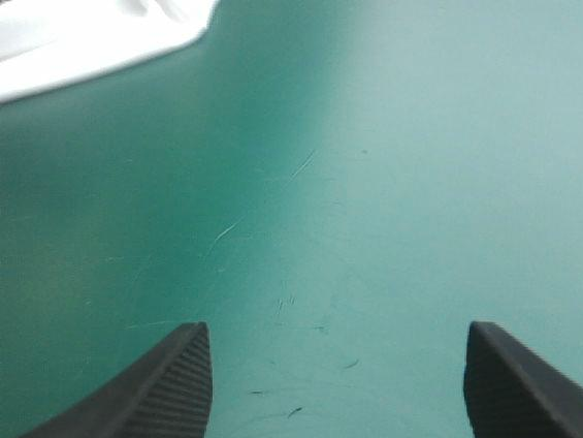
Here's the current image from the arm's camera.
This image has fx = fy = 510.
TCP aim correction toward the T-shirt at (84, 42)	left by 0.19 metres, up by 0.06 metres
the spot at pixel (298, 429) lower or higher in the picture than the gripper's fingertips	lower
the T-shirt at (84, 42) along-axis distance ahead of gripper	0.31 metres
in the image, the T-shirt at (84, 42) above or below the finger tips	above
